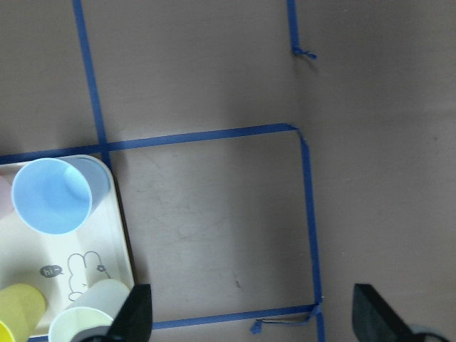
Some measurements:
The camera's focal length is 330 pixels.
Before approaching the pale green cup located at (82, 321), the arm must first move 7.6 inches left and 5.9 inches down.
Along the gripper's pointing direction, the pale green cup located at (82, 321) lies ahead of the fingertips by 8.8 inches.
